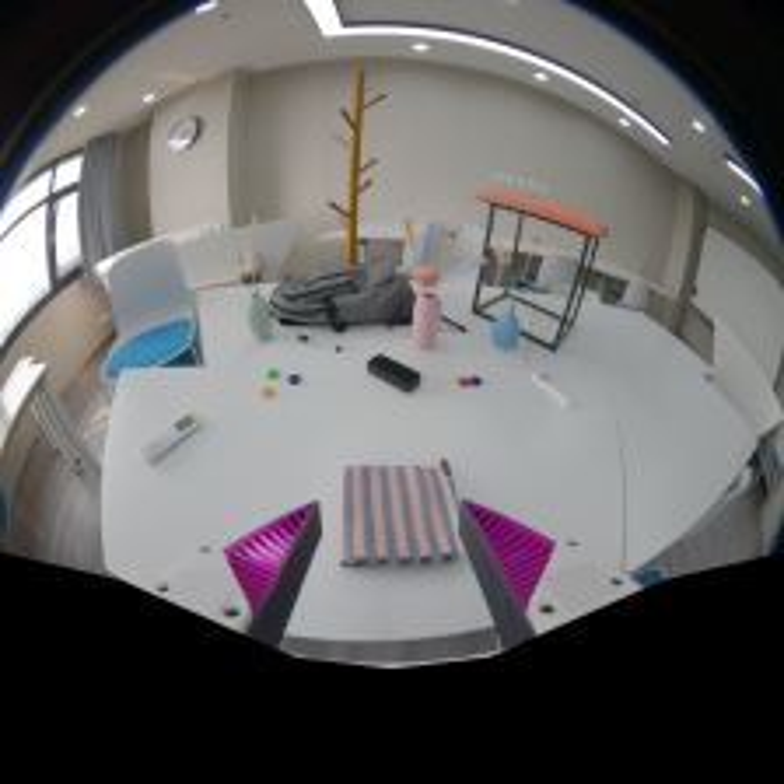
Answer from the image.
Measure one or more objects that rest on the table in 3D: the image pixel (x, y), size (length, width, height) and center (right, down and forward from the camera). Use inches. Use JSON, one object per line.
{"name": "striped folded cloth", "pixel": [390, 512], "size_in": [7.0, 6.8, 1.0], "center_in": [0.5, 7.5, 17.9]}

